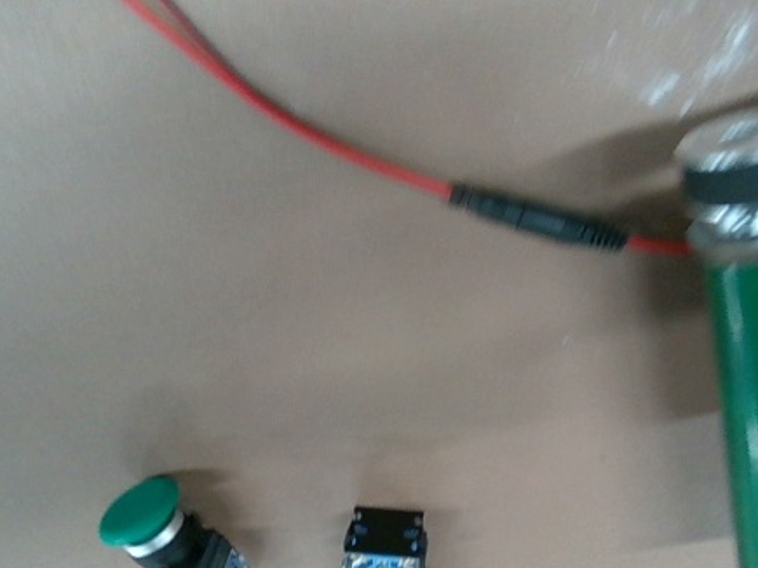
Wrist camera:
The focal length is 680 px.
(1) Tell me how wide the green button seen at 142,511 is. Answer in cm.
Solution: roughly 3.8 cm
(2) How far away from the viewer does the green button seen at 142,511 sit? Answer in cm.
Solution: 29.8 cm or so.
